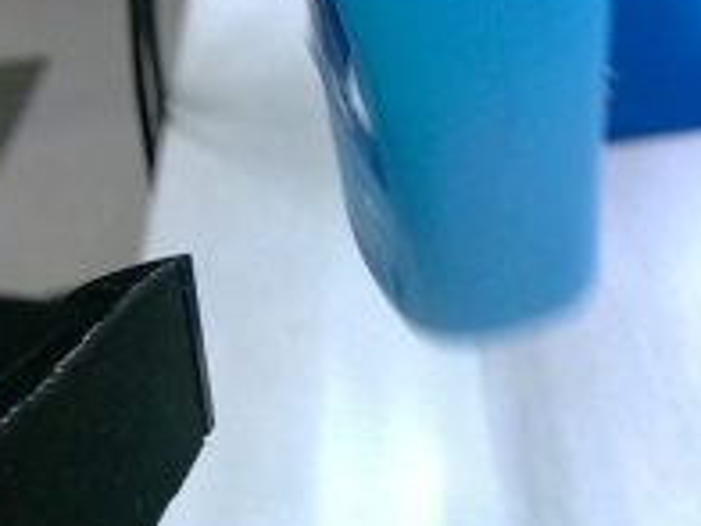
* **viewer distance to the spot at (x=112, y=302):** 8.7 cm.
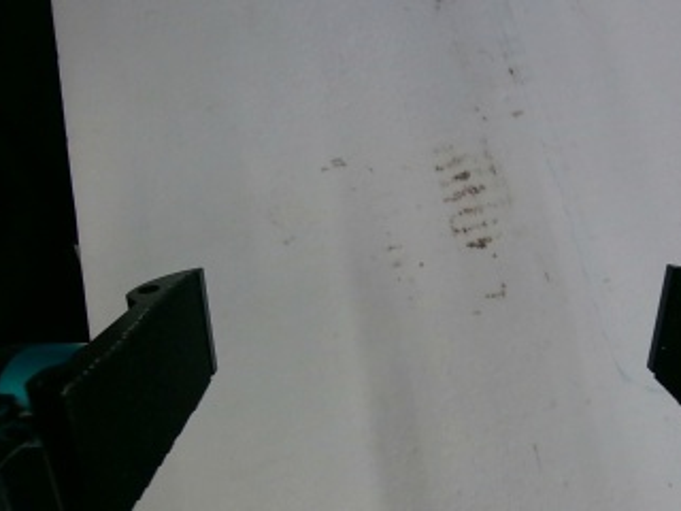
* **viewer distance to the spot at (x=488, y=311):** 27.7 cm.
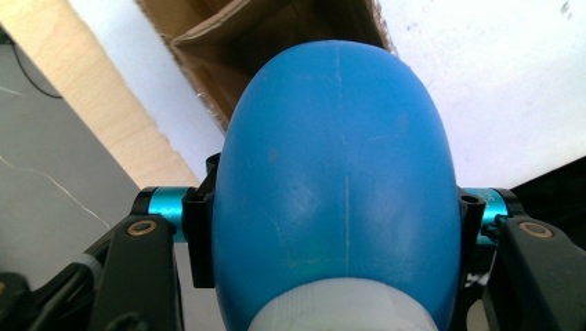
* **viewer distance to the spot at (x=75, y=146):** 103.6 cm.
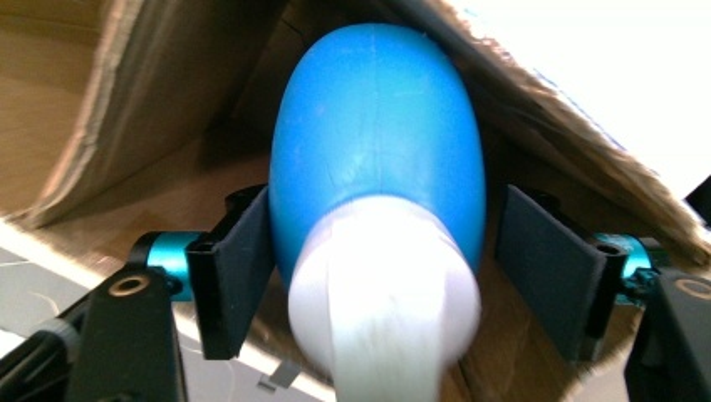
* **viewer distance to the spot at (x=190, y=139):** 16.8 cm.
